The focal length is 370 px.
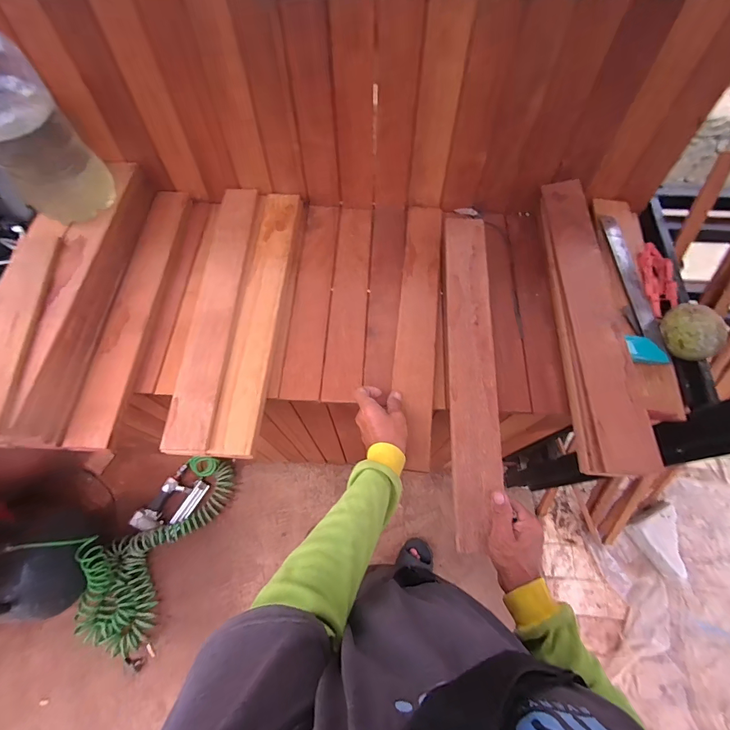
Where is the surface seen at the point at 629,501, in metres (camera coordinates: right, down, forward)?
(0.861, 0.446, 1.197)

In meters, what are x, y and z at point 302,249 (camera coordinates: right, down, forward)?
(-0.117, -0.219, 0.695)

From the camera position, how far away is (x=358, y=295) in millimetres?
666

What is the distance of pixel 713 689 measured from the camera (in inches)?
41.87

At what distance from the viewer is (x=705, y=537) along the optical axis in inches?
47.65

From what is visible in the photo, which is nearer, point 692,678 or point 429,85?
point 429,85

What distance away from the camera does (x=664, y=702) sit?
41.30 inches

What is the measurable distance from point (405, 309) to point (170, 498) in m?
1.154

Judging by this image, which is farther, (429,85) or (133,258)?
(133,258)

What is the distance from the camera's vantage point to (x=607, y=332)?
0.533 m

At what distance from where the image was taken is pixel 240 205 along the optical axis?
71.8cm

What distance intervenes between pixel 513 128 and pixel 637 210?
0.310 meters

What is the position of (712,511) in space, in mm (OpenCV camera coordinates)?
(1174, 496, 1242)

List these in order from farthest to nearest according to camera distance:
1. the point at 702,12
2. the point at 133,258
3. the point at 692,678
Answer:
the point at 692,678
the point at 133,258
the point at 702,12

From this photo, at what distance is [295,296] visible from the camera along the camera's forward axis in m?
0.652

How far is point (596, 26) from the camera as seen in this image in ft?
1.645

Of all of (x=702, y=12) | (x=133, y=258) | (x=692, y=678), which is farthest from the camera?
(x=692, y=678)

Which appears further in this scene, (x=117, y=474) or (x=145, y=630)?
(x=117, y=474)

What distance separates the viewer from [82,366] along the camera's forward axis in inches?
22.57

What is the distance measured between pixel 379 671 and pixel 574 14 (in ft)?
2.509

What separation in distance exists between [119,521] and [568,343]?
1.515 metres

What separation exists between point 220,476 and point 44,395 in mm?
860

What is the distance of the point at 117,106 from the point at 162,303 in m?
0.335
